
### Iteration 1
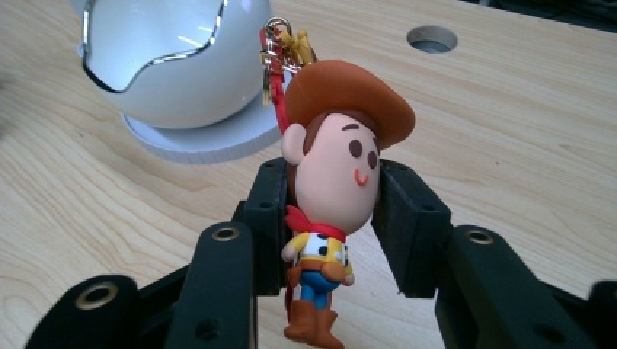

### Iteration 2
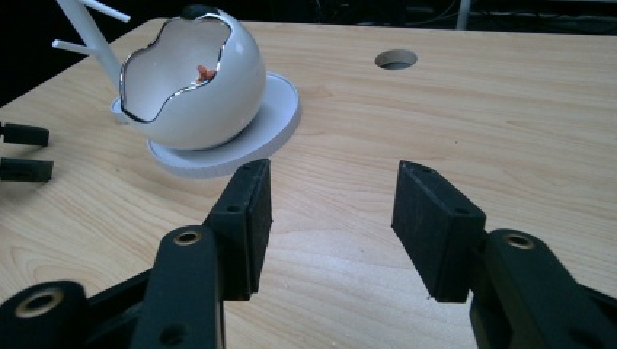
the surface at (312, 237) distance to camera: 0.234 m
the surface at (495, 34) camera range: 0.384 m
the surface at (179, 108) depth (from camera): 0.238 m
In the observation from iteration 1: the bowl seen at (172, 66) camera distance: 0.172 m
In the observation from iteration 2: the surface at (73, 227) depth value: 0.285 m
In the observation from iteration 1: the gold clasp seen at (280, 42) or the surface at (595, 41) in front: the gold clasp seen at (280, 42)
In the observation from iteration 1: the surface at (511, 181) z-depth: 0.217 m
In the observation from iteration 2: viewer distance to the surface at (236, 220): 0.073 m
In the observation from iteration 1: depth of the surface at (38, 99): 0.303 m
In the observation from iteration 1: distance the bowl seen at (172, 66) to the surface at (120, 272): 0.131 m
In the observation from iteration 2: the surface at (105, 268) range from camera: 0.248 m
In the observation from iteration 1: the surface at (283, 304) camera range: 0.180 m
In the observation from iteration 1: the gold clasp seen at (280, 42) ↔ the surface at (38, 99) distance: 0.310 m
